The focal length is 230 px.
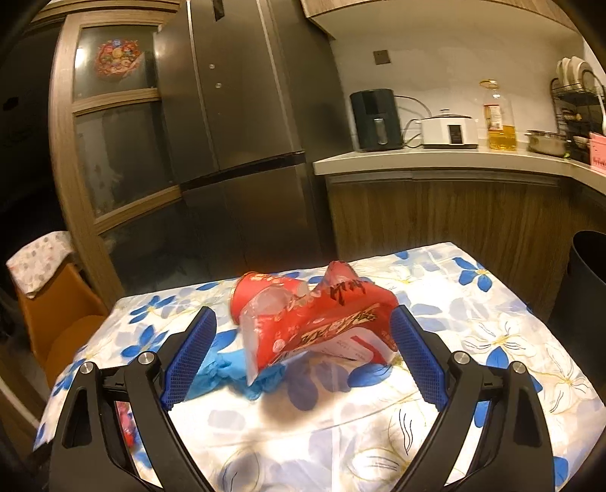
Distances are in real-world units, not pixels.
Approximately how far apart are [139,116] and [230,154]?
677mm

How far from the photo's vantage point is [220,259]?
1.129 metres

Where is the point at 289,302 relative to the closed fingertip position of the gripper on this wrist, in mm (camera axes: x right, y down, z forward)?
(-8, -5, 5)

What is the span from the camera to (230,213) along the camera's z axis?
0.943 metres

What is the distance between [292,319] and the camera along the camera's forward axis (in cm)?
12.4

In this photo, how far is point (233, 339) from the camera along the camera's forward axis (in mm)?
270

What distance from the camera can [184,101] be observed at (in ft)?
2.600

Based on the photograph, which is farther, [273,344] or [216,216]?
[216,216]

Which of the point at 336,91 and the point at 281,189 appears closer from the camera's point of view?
the point at 281,189

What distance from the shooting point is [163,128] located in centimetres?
101.7

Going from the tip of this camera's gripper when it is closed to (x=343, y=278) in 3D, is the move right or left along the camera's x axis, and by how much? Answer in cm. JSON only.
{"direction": "right", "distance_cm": 3.0}

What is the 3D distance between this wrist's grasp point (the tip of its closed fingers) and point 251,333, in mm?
34

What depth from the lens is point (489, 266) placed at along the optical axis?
652mm

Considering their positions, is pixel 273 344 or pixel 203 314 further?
pixel 273 344

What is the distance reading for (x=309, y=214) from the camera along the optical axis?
0.798 meters

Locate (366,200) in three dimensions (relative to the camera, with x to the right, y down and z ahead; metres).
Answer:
(0.228, -0.169, 0.794)

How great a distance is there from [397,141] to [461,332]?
0.937 m

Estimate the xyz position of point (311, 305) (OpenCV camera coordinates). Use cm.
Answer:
(0.5, 3.0, 12.4)

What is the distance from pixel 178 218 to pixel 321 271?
3.415 feet

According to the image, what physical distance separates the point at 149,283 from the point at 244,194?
69.6 centimetres

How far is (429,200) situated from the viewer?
2.236ft

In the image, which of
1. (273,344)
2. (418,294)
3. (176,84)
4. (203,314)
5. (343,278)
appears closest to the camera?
(203,314)

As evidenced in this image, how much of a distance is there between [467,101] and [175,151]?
1.510 metres

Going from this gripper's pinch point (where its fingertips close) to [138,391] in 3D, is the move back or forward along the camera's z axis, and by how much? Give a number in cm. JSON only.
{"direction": "back", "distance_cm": 7.8}

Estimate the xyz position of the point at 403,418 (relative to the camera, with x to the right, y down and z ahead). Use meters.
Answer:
(0.082, 0.136, 0.138)

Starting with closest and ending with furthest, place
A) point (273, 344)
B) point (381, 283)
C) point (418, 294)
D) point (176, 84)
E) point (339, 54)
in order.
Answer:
point (273, 344) < point (418, 294) < point (381, 283) < point (176, 84) < point (339, 54)

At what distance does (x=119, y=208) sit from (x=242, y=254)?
65.4 centimetres
